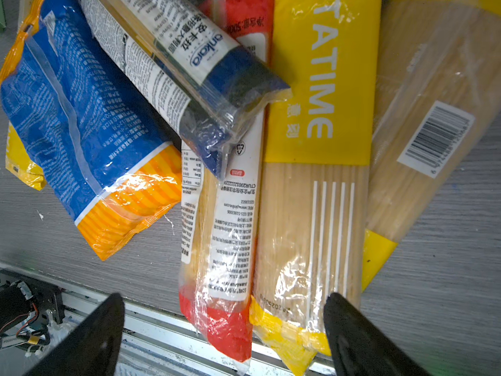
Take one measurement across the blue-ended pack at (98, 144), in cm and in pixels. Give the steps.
Physical size ≈ 25.1 cm
Edge pixels: (24, 28), (150, 225)
Size in the image = √((150 − 24)² + (225 − 28)²) = 234 px
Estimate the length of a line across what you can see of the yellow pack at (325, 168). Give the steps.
Physical size ≈ 6.7 cm
Edge pixels: (264, 163), (368, 172)
Size in the image = √((368 − 264)² + (172 − 163)²) = 104 px
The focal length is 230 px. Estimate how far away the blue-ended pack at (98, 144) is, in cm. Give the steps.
Depth = focal length × physical size / size in the image = 230 × 25.1 / 234 = 24.7 cm
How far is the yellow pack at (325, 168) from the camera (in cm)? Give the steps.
Depth = focal length × physical size / size in the image = 230 × 6.7 / 104 = 14.8 cm
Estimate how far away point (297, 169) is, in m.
0.16
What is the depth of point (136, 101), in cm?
23.5
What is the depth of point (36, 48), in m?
0.25
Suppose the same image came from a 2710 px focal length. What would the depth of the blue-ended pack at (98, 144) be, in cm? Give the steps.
Depth = focal length × physical size / size in the image = 2710 × 25.1 / 234 = 290.7 cm
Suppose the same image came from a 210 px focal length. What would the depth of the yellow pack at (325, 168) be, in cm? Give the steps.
Depth = focal length × physical size / size in the image = 210 × 6.7 / 104 = 13.5 cm
